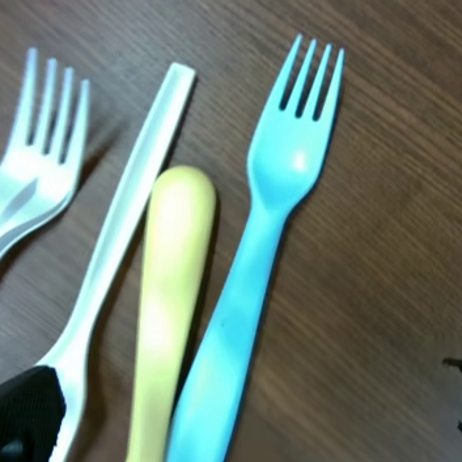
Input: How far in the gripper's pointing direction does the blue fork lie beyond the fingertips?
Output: Estimated 5.7 centimetres.
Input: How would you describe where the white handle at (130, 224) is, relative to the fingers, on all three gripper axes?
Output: 4.7 centimetres to the left, 1.1 centimetres up and 6.4 centimetres forward from the fingertips.
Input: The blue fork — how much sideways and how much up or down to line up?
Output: Adjust 0.3 centimetres to the left and 0.5 centimetres up.
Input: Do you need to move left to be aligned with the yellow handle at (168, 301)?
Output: yes
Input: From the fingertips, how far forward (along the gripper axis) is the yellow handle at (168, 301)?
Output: Roughly 5.0 centimetres ahead of the tips.
